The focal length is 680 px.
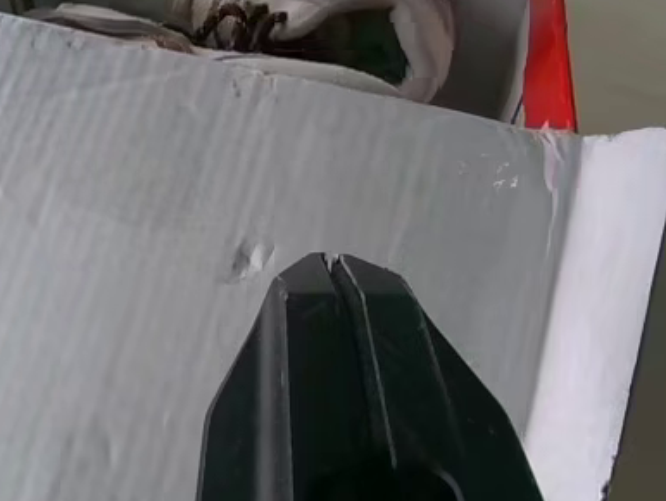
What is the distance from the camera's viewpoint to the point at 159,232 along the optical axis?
15.2cm

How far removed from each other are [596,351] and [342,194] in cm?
5.9

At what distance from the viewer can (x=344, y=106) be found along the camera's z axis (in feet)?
0.504

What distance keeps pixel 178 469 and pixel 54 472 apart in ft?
0.089

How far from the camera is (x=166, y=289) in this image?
0.148 metres

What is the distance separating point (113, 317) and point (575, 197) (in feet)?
0.333

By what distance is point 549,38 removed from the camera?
20.5 centimetres

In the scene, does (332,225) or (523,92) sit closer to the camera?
(332,225)

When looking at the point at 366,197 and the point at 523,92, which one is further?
the point at 523,92

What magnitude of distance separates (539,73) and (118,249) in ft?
0.418

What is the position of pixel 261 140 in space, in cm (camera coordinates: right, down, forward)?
(-1.7, -2.5, 15.6)

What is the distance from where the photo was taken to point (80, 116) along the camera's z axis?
0.522ft

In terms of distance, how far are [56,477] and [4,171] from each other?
72 mm

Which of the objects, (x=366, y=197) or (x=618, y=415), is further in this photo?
(x=366, y=197)

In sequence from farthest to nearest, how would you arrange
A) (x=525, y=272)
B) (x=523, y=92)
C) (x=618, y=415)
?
(x=523, y=92) > (x=525, y=272) > (x=618, y=415)

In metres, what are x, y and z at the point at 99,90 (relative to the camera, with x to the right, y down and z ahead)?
(-0.057, -0.039, 0.161)

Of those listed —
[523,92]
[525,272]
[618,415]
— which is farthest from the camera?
[523,92]

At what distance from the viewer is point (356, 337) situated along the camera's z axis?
69 mm

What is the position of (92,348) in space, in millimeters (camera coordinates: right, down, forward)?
(-52, 21, 144)

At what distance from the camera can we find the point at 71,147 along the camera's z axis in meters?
0.157

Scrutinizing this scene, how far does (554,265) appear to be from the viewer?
143 millimetres

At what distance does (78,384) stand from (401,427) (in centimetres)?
10.1

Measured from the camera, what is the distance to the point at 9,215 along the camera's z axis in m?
0.153
